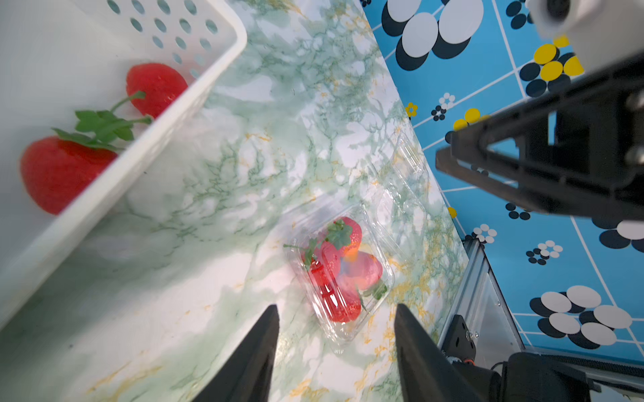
Question: The white basket at (72, 45) is to the right of the end effector, true? True or false?
Answer: False

Question: With depth held fixed, what translation aligns the gripper with the strawberry at (155, 78)?
Answer: 124 millimeters to the left and 82 millimeters up

Question: how far to the container at (345, 289) from the fingertips
Answer: 118 millimeters

Question: How much reach is still needed along the approach axis to get level with the strawberry at (155, 78)?
Answer: 111 millimeters

Question: how far away is the white basket at (72, 45) from the camera in this shot
Answer: 153 millimeters

Question: Homework: in the wrist camera image, how far above or below the gripper axis is the white basket at (72, 45)?
Answer: 101 millimeters up

